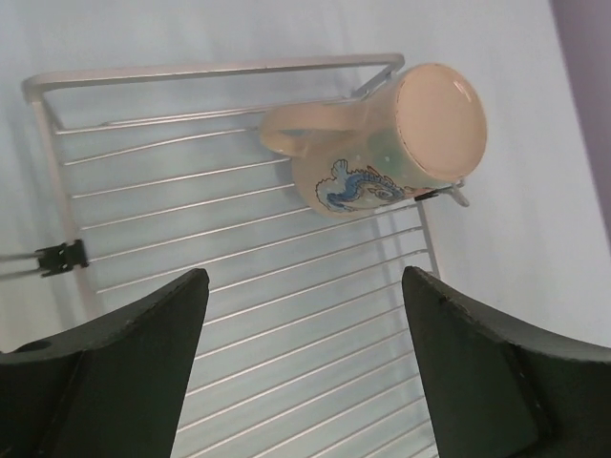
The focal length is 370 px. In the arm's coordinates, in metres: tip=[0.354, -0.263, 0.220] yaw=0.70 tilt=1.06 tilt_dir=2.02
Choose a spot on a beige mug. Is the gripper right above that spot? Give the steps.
Beige mug: at (376, 152)
Where the gripper would land: (216, 278)
Offset right in the image: about 0.071 m
Offset up in the image: about 0.077 m
Image right, in the arm's axes = (cos(yaw), sin(yaw)) = (cos(0.70), sin(0.70)) = (0.765, 0.644)
Image up, in the arm's axes = (-sin(yaw), cos(yaw)) = (-0.644, 0.765)
Move = offset right * image right + offset up * image up = 0.071 * (0.765, 0.644) + 0.077 * (-0.644, 0.765) = (0.005, 0.105) m
Target = tip + move = (0.354, -0.263) + (0.005, 0.105) = (0.359, -0.158) m
Distance to move = sqrt(0.005^2 + 0.105^2) = 0.105 m
Lined up (within 0.02 m)? 0.105 >= 0.02, so no
